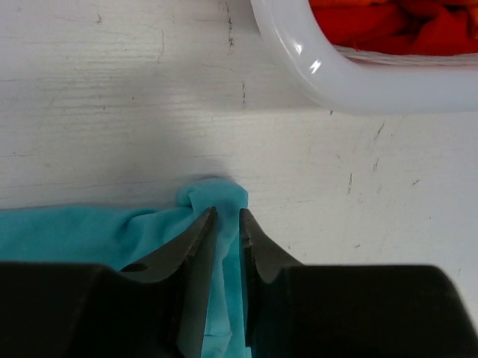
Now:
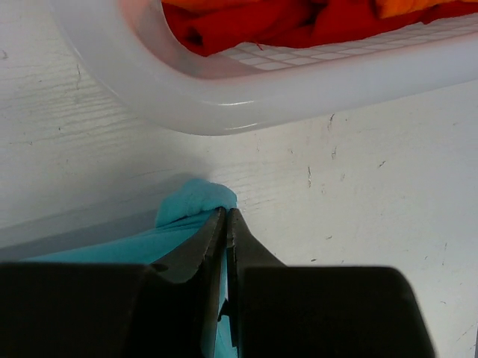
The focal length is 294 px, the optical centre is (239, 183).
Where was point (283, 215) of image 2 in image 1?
[320, 218]
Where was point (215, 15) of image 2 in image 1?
[323, 11]
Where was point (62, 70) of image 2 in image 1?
[148, 42]
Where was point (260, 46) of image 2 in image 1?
[355, 47]
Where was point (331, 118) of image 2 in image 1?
[378, 131]
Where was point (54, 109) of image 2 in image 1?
[133, 78]
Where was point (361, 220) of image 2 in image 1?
[388, 234]
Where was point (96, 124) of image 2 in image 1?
[168, 99]
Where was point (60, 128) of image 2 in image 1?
[133, 98]
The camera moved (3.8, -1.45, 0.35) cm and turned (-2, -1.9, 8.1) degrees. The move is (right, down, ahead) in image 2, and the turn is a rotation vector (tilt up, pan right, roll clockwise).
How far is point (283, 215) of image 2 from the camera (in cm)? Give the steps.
Match in image 1: (320, 218)
Lens distortion: small
Corrected for the turn = (320, 218) rotated by (2, 1.9, -8.1) degrees = (334, 195)
Shift in x = 334 − 283 = 51 px
Pixels from centre = 334 − 239 = 95 px
Depth = (focal length × move right − pixels from centre × move ahead) / shift = (294 × 3.8 − 95 × 0.35) / 51 = (1117.2 − 33.25) / 51 = 1083.95 / 51 = 21.3 cm
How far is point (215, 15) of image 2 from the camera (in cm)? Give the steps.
Match in image 1: (323, 11)
Lens distortion: small
Corrected for the turn = (323, 11) rotated by (2, 1.9, -8.1) degrees = (309, -16)
Shift in x = 309 − 215 = 94 px
Pixels from centre = 309 − 239 = 70 px
Depth = (focal length × move right − pixels from centre × move ahead) / shift = (294 × 3.8 − 70 × 0.35) / 94 = (1117.2 − 24.5) / 94 = 1092.7 / 94 = 11.6 cm
